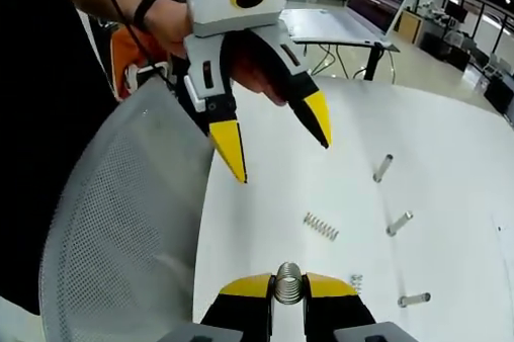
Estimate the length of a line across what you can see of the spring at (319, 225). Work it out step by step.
Physical size ≈ 5.2 cm
Edges: (304, 216), (336, 236)
Apparent size = √((336 − 304)² + (236 − 216)²) = 38 px
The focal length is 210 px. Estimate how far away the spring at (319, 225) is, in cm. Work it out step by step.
Depth = focal length × physical size / apparent size = 210 × 5.2 / 38 = 28.7 cm
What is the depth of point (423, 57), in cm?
302.6
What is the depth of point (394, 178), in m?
0.341
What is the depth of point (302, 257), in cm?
26.5
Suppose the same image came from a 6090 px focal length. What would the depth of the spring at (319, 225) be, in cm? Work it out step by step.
Depth = focal length × physical size / apparent size = 6090 × 5.2 / 38 = 833.4 cm
